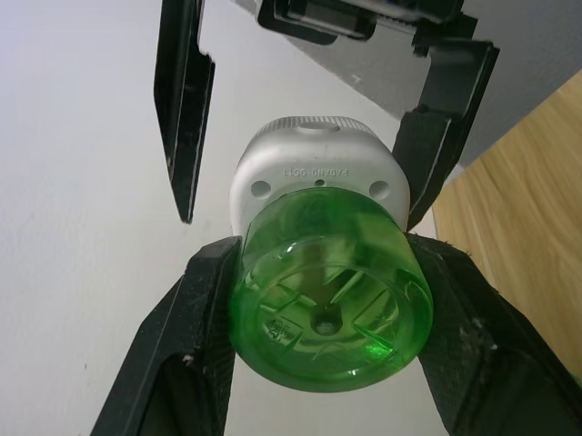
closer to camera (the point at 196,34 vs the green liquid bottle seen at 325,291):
The green liquid bottle seen at 325,291
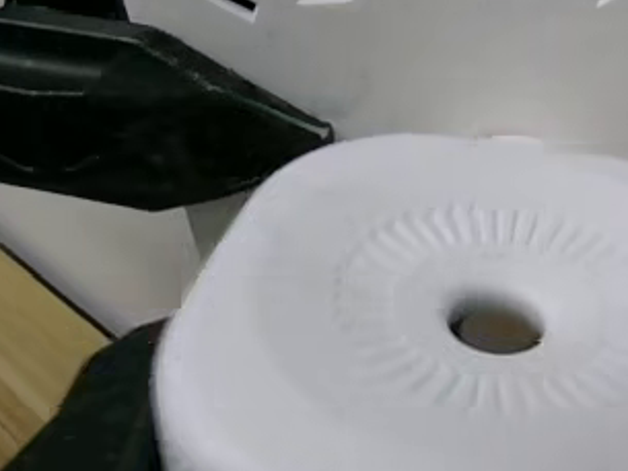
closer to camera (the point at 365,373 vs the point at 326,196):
The point at 365,373
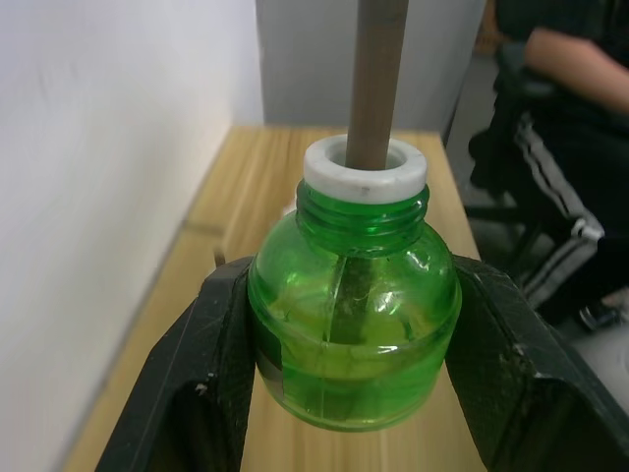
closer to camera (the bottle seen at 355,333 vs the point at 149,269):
The bottle seen at 355,333
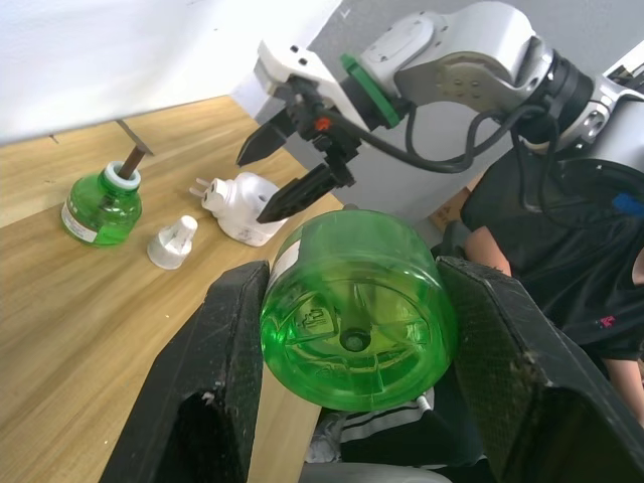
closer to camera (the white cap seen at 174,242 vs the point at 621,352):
The white cap seen at 174,242
